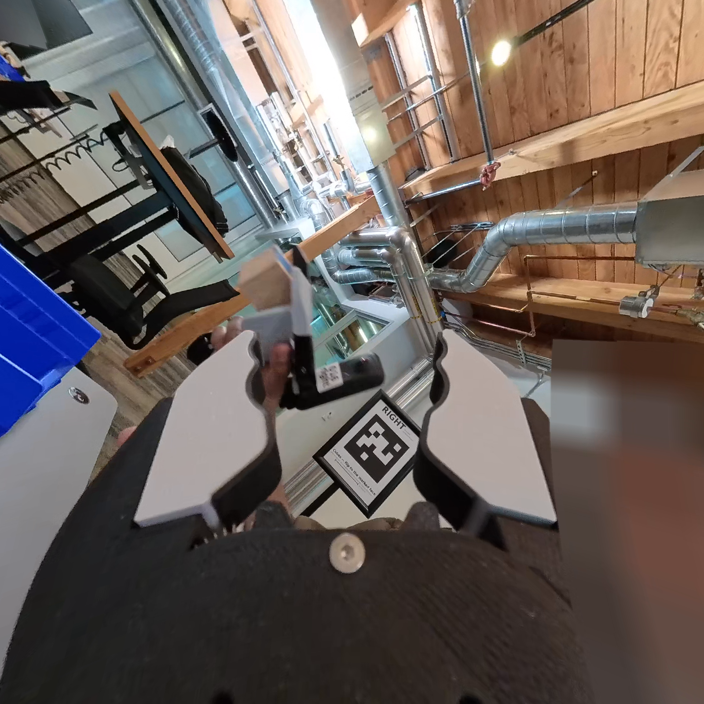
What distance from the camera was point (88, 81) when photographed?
470.1 centimetres

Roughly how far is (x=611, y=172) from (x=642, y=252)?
97.3cm

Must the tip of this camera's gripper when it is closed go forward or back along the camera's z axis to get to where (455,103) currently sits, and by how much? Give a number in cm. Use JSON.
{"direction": "forward", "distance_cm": 234.1}

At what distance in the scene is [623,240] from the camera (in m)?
1.484

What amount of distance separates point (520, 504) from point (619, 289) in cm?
308.2

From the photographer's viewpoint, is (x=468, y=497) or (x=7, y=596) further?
(x=7, y=596)

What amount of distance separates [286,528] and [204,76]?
6171 millimetres

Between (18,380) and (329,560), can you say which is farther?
(18,380)

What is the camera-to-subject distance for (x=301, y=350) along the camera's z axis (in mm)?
260

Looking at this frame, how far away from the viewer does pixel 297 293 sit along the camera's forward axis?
23.5 centimetres

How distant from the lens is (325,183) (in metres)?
4.128

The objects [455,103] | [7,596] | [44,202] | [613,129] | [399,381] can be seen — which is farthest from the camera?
[44,202]

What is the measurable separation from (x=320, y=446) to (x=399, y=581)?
365.2 centimetres

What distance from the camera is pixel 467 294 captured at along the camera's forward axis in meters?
3.266

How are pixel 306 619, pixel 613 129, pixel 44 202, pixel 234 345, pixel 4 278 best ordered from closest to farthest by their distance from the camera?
pixel 306 619 → pixel 234 345 → pixel 4 278 → pixel 613 129 → pixel 44 202

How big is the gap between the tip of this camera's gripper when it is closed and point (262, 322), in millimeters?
129

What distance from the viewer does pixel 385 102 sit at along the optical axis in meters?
2.441

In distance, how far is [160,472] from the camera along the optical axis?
0.219ft

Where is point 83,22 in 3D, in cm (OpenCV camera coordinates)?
(-349.5, -428.8, 384.8)

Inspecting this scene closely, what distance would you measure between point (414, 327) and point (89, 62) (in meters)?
6.580

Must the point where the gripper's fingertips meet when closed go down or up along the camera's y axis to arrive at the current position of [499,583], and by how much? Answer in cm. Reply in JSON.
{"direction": "down", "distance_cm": 4.6}

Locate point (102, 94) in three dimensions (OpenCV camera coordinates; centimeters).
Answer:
(-409.0, -422.9, 484.9)

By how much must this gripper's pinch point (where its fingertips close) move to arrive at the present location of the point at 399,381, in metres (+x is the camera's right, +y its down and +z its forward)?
(0.576, 0.368, 3.403)

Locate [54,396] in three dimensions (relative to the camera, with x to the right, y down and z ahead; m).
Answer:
(-0.434, 0.064, 0.430)

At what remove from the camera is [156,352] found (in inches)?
101.42

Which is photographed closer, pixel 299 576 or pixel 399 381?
pixel 299 576

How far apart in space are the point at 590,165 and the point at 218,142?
9.936 feet
